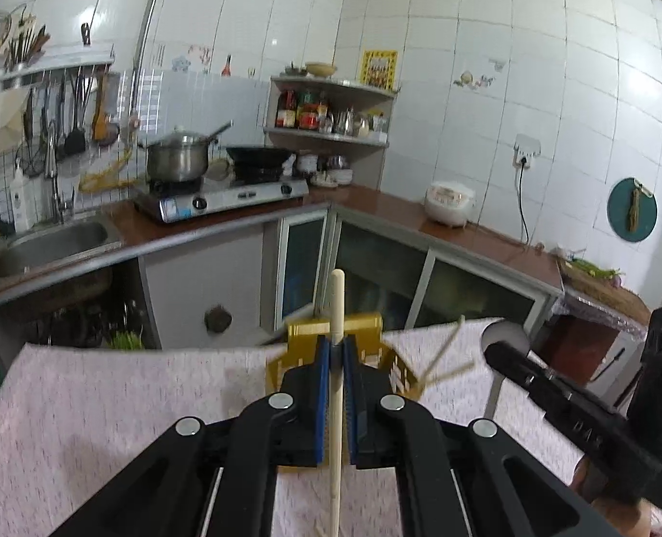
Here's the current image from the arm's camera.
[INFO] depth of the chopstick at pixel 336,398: 117 millimeters
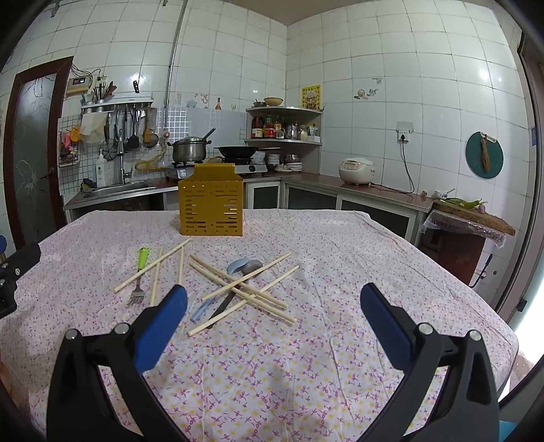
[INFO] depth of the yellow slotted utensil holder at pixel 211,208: 461 millimeters
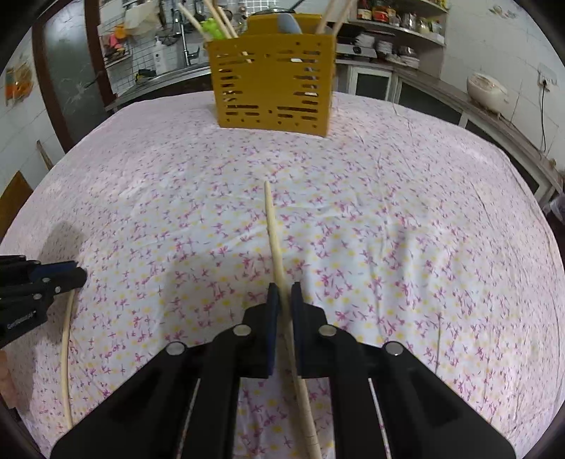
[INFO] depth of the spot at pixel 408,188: 186 millimeters
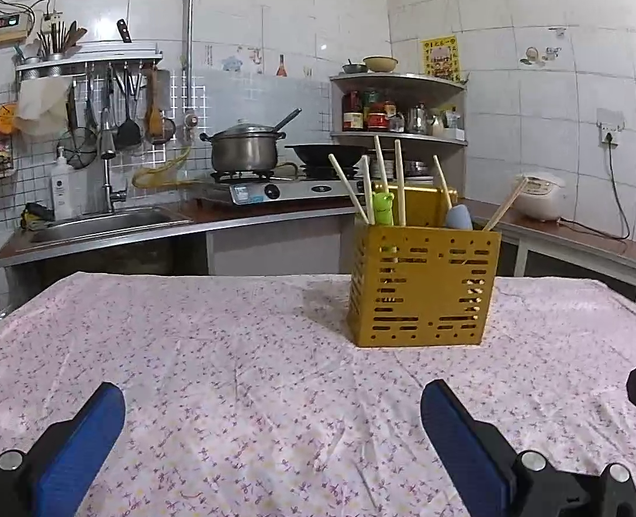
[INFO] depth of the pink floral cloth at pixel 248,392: 281 millimeters
